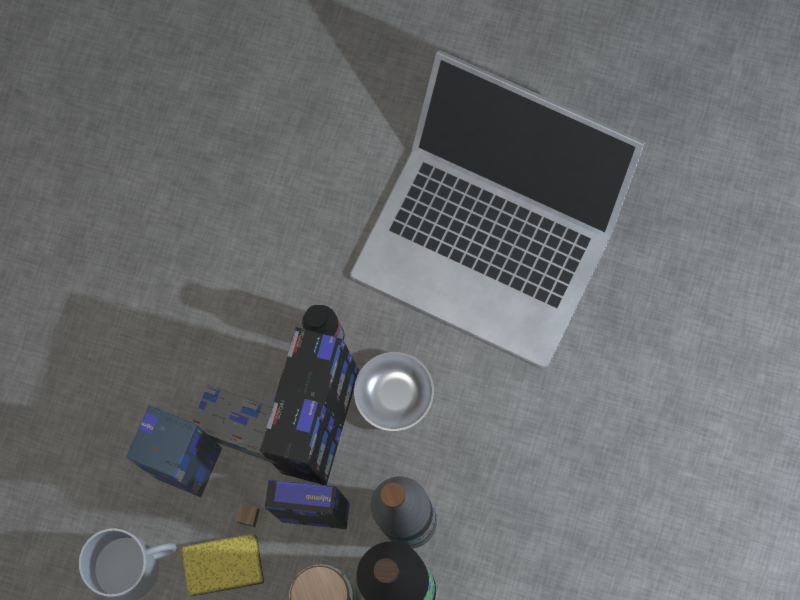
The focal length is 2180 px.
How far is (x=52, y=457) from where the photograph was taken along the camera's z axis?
307.4 cm

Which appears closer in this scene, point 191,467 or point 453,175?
point 191,467

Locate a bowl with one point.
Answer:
(394, 391)

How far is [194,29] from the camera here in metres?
3.19

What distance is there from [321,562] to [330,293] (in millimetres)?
380

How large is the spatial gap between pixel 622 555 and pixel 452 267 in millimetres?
466

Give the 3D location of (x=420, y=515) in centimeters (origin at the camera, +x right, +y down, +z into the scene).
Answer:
(2.6, 27.8, 281.7)

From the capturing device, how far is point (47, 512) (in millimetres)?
3059

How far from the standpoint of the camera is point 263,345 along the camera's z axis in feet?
10.12

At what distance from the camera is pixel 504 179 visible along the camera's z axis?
3.08 m

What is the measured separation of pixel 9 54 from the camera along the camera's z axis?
3206mm

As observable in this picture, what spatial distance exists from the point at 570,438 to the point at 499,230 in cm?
31.0

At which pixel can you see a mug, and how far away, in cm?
(121, 564), 303.1 cm

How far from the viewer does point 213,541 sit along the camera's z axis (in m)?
3.01

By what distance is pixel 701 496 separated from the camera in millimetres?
2995

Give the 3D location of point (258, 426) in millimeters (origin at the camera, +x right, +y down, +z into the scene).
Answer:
(-194, 173, 2992)

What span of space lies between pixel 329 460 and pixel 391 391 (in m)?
0.14
